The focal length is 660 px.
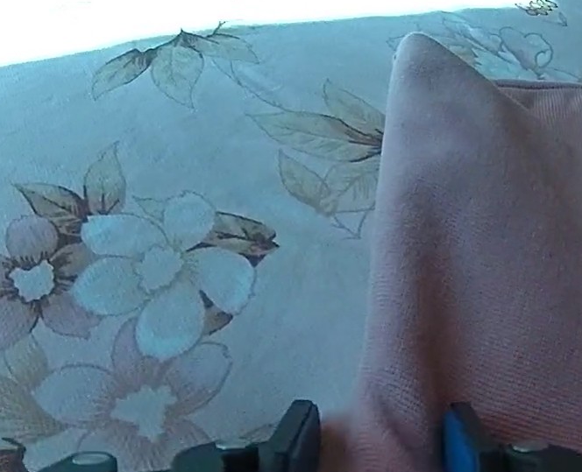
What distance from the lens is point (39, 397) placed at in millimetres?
158

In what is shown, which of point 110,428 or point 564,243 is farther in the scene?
point 564,243

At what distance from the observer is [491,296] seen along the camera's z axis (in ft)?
0.604

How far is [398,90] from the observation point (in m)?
0.242

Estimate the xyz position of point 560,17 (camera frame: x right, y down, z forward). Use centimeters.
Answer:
(16.3, -13.8, 36.3)

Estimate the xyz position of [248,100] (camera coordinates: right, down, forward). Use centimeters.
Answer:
(-1.8, -5.5, 26.1)

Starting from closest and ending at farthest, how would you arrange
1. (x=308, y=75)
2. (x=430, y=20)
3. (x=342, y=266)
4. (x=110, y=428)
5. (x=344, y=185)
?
1. (x=110, y=428)
2. (x=342, y=266)
3. (x=344, y=185)
4. (x=308, y=75)
5. (x=430, y=20)

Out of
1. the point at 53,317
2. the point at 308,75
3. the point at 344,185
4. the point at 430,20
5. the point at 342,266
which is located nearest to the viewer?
the point at 53,317

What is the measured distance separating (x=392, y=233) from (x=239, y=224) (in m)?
0.049

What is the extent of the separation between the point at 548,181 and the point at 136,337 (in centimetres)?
15.1

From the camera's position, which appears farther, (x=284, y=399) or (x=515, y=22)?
(x=515, y=22)

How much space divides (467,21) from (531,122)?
0.117 m

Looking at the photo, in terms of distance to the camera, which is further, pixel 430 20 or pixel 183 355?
pixel 430 20

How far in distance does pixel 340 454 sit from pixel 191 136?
0.461 ft

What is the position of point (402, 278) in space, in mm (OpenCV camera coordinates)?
(32, 12, 183)

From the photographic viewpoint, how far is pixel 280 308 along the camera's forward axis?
18.7 centimetres

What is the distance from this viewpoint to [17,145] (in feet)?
0.756

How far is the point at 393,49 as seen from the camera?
30.5 centimetres

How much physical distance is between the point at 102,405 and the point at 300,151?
121mm

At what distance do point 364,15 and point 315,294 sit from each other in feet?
0.637

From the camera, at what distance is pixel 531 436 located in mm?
148

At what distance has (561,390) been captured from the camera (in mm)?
166

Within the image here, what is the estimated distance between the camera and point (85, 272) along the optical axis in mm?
190
